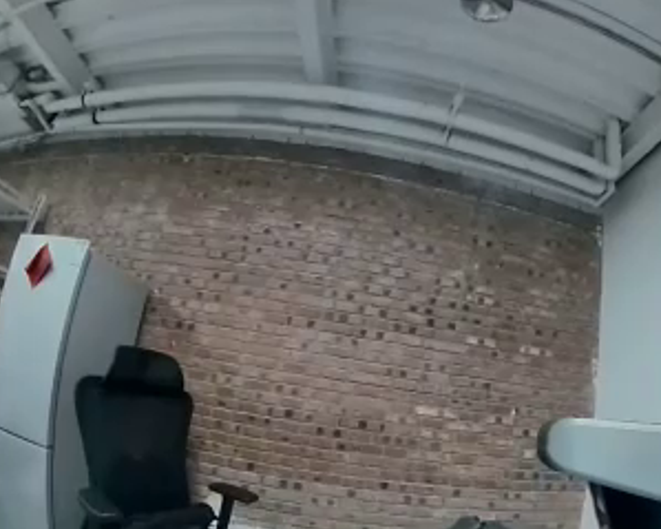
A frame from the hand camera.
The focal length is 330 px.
Question: what depth is the spot at pixel <421, 63> at
Give it in metres. A rough figure will do. Use a full sentence.
Answer: The distance between the lens and the spot at pixel <421, 63> is 1.8 m.

Question: how far away is the spot at pixel <279, 499> from the spot at pixel <421, 63>
Give it in metres. A rough figure will do. Use a full sentence.
Answer: The spot at pixel <421, 63> and the spot at pixel <279, 499> are 2.4 m apart.

Question: For my depth test, please say which of the spot at pixel <177, 406> and the spot at pixel <549, 244> is the farther object. Use a full sentence.
Answer: Of the pair the spot at pixel <177, 406> and the spot at pixel <549, 244>, the one farther out is the spot at pixel <549, 244>.

Question: Give the 3D distance separating the spot at pixel <549, 244> and the spot at pixel <611, 175>. Give it in metres. A rough figure will do. Use a full sentence.
Answer: The straight-line distance between the spot at pixel <549, 244> and the spot at pixel <611, 175> is 0.6 m.

Question: How far is the spot at pixel <315, 337> away from the spot at pixel <248, 322> (metres)? A rough figure will do. Use a full sentence.
Answer: Taking depth into account, the spot at pixel <315, 337> and the spot at pixel <248, 322> are 0.4 m apart.

Question: So how far away from us is the spot at pixel <315, 337> in this picture (metres)? A rough figure will do. Use a full sentence.
Answer: Seen from the camera, the spot at pixel <315, 337> lies at a depth of 1.8 m.

Question: Tell me how far into the scene the spot at pixel <248, 322> sits, measured from the camera. Give it in metres. A rough figure will do. Use a full sentence.
Answer: The range from the camera to the spot at pixel <248, 322> is 1.9 m.

